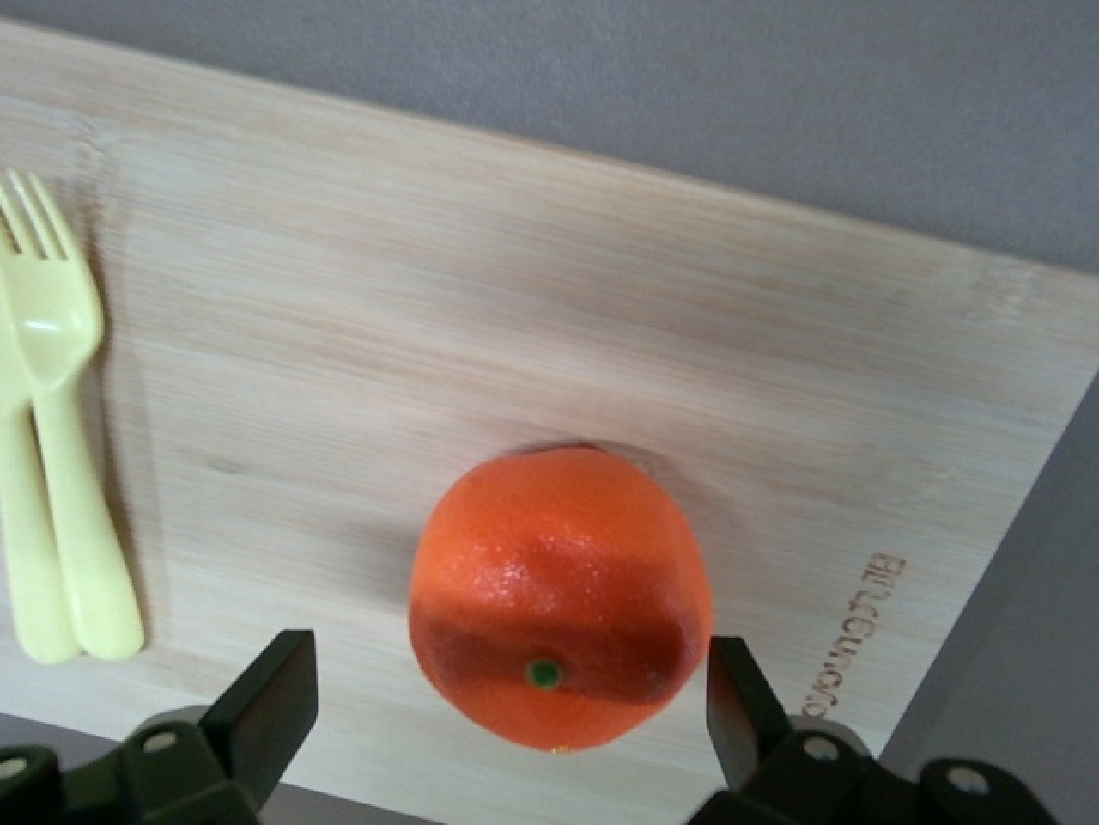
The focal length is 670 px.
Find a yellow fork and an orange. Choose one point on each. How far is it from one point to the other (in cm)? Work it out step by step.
Yellow fork: pixel (54, 499), depth ≈ 20.1 cm
Orange: pixel (557, 604), depth ≈ 14.4 cm
Offset in the image plane ≈ 15.4 cm
Depth offset = 20.1 - 14.4 = 5.7 cm
Distance = √(offset in the image plane² + depth offset²) = √(15.4² + 5.7²) = 16.4 cm
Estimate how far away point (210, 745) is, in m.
0.104
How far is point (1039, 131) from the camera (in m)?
0.158
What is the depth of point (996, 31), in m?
0.152
